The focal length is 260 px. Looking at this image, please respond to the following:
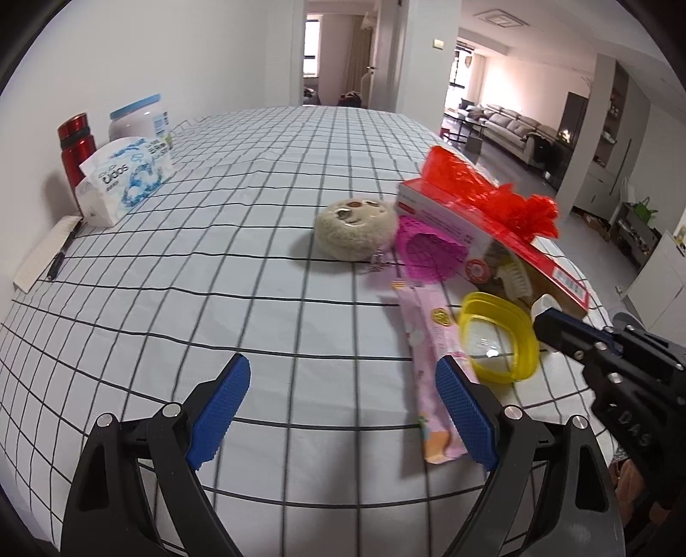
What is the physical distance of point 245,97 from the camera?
4.018ft

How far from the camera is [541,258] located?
6.89 inches

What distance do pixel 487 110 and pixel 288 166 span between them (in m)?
6.620

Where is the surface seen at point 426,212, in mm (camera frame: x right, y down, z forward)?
(76, -68, 227)

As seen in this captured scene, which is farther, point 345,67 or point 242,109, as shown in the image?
point 345,67

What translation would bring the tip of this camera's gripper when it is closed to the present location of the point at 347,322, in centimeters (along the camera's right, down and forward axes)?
(0.3, -0.9, 5.3)

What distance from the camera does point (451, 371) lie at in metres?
0.096

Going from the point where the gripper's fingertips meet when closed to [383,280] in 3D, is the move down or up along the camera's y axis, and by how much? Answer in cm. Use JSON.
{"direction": "up", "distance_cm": 4.0}

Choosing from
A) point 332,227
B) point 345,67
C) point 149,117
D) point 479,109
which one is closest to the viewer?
point 332,227

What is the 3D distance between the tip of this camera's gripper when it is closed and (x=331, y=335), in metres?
0.046

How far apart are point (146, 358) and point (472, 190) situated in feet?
1.048

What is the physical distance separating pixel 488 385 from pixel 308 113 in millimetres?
888

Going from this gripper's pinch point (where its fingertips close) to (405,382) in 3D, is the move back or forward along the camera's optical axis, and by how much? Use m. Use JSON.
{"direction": "forward", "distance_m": 0.024}

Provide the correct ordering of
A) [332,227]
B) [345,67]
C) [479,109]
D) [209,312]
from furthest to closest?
[479,109] > [345,67] > [332,227] > [209,312]

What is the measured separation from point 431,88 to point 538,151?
2.797 metres

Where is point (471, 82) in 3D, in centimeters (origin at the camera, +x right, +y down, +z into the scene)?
(317.9, -506.7, 446.9)

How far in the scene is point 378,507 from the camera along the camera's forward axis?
0.101 metres

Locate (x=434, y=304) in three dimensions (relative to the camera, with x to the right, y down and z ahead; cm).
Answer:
(6.3, 1.2, 17.3)

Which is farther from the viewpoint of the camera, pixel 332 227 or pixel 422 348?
pixel 332 227

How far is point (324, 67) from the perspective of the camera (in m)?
4.105

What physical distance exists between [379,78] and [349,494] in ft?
9.669

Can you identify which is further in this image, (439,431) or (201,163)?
(201,163)

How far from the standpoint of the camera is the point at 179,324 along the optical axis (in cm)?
16.9

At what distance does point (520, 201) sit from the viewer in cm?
19.3

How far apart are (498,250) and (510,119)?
6022mm

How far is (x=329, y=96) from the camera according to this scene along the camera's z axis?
4506 millimetres

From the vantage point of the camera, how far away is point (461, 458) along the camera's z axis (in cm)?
12.0
